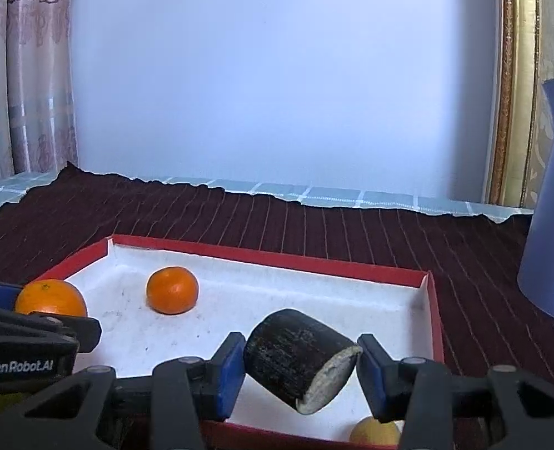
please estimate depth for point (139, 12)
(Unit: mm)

1008 mm

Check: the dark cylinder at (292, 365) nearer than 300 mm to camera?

Yep

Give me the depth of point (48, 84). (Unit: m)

1.148 m

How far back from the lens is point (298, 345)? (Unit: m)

0.122 m

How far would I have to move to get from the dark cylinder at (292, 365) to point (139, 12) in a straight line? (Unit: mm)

1164 mm

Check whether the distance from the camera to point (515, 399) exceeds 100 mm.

Nope

